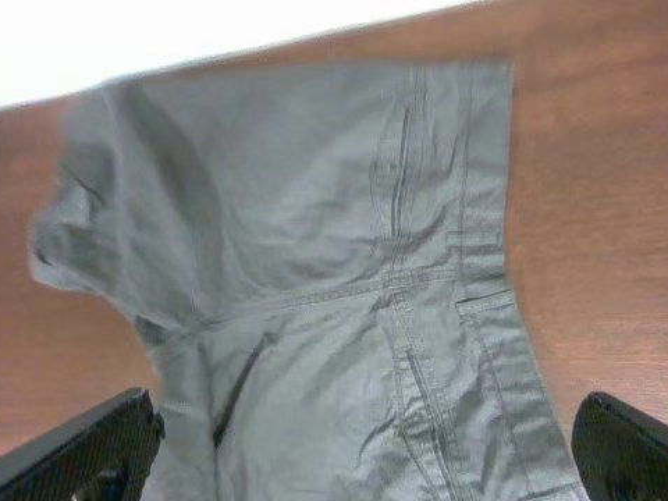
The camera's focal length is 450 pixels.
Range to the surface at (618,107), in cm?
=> 38.0 cm.
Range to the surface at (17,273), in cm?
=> 58.4 cm.
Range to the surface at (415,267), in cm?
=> 41.7 cm.
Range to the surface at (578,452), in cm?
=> 9.1 cm.
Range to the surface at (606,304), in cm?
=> 35.8 cm.
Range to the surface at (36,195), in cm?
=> 59.6 cm.
